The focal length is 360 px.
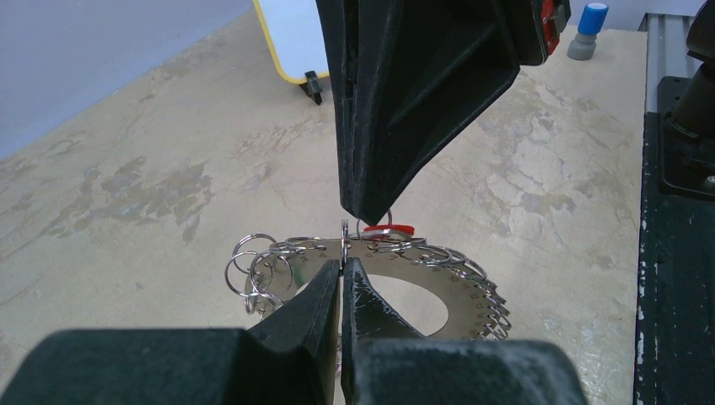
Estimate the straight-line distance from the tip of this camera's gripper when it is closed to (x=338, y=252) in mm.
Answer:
10

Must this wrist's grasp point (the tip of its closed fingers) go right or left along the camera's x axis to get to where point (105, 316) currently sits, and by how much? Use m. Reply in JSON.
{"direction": "left", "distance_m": 0.204}

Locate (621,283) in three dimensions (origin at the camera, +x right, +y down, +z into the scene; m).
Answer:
(0.198, 0.059, 0.274)

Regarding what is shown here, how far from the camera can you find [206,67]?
0.581 metres

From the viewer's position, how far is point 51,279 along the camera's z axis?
0.326 metres

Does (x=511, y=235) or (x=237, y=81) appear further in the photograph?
(x=237, y=81)

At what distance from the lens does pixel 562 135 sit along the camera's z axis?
39.4 cm

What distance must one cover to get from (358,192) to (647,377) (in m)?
0.238

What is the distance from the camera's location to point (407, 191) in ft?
1.178

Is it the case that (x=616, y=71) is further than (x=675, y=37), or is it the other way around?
(x=675, y=37)

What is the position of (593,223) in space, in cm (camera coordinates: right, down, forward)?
(20.1, 1.5, 31.3)

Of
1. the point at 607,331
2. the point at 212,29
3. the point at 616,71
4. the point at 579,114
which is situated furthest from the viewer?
the point at 212,29

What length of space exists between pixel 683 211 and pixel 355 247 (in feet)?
1.050

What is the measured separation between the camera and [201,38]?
0.699 m

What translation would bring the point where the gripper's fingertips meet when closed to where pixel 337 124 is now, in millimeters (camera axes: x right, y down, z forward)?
(-1, -53, -21)

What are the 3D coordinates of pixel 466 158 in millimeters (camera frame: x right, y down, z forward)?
(110, -51, 383)

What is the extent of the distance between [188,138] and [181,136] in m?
0.013

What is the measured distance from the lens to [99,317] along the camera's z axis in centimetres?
29.5

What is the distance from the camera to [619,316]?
0.846 feet

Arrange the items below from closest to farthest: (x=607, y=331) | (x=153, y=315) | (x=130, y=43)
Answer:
1. (x=607, y=331)
2. (x=153, y=315)
3. (x=130, y=43)

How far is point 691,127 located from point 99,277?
575 millimetres

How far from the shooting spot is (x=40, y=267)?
1.102 feet

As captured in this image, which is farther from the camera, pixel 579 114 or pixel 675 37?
pixel 675 37

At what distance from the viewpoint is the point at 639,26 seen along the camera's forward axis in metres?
0.561

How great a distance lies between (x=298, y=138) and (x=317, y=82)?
0.086 meters

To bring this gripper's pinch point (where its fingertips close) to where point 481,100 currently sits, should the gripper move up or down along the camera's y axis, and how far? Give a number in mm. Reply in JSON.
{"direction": "up", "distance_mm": 64}

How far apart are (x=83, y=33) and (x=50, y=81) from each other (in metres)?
0.087
